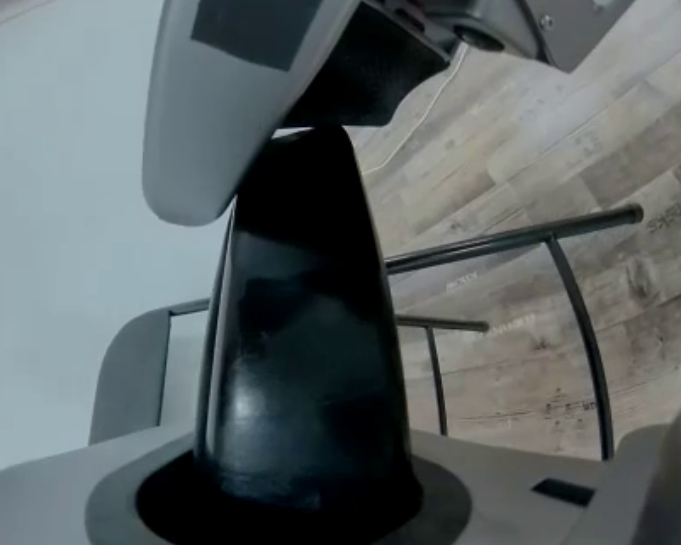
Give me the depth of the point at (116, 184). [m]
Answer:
0.534m
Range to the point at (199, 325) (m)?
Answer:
0.549m
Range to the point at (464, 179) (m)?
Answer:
0.688m
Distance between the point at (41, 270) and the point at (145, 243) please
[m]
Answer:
0.272m
